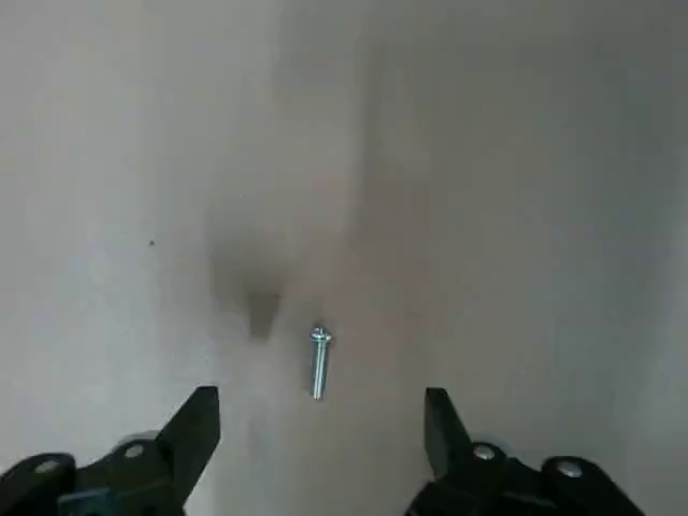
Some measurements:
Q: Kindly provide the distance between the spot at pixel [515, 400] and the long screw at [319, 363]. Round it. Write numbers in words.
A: nine centimetres
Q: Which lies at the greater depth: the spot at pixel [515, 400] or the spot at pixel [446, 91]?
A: the spot at pixel [515, 400]
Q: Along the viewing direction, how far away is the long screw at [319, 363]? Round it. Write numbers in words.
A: nineteen centimetres
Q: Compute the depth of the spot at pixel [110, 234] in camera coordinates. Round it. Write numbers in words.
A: seventeen centimetres
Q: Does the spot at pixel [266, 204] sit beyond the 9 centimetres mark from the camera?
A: yes
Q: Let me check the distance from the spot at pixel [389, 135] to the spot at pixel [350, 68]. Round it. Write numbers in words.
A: three centimetres
